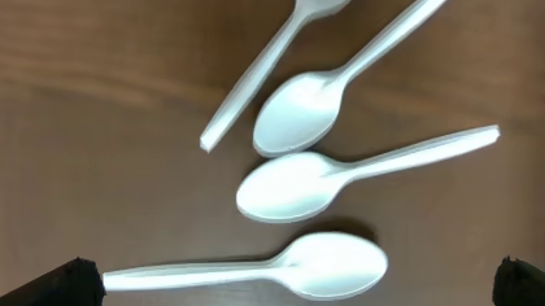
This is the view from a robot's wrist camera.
So how far is the surface at (x=380, y=206) from the surface at (x=283, y=116)? No need to be exact.
Answer: roughly 83mm
Can you tell if the surface at (x=204, y=7) is more than 500mm away from the camera?
Answer: no
the surface at (x=371, y=113) further than 500mm from cam
Answer: no
Could you estimate how far the surface at (x=283, y=116) is from the camera? No need to be exact.
Answer: roughly 253mm
So how far away from us is the surface at (x=156, y=285) in this picture? No need to be exact.
Answer: roughly 260mm
What's the z-distance of the surface at (x=380, y=206) from the camera? No need to be exact.
Answer: roughly 260mm
